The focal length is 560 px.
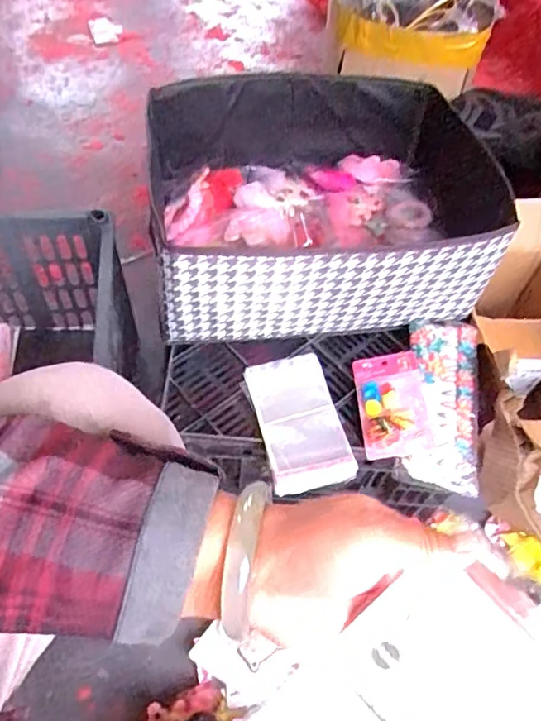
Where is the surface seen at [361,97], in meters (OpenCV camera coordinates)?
(0.129, -0.370, 0.795)

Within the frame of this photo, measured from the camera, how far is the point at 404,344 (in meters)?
0.78

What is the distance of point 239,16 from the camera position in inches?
63.91

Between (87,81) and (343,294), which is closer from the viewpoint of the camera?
(343,294)

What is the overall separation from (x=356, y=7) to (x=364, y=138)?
471mm

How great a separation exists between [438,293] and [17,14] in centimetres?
161.9

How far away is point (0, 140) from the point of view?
1.31m

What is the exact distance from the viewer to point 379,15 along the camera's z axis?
108.4cm

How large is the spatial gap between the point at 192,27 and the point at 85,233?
1041mm

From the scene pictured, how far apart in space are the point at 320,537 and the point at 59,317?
2.473 ft

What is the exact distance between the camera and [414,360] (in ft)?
2.36

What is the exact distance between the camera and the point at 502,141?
1072 mm

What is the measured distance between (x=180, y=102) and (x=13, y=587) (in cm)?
68.2

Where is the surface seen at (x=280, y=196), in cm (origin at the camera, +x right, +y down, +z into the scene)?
(1.3, -22.9, 78.6)

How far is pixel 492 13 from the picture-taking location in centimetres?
113.3

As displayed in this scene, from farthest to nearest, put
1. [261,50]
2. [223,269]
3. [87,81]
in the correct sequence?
[261,50], [87,81], [223,269]

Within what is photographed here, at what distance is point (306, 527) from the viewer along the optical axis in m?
0.26

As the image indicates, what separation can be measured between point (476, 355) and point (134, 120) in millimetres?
975

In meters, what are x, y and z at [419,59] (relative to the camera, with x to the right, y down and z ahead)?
(0.296, -0.598, 1.119)

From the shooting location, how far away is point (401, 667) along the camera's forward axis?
269mm

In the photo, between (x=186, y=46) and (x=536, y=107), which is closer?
(x=536, y=107)

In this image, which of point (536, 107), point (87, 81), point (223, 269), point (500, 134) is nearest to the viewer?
point (223, 269)

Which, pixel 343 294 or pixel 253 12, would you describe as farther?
pixel 253 12
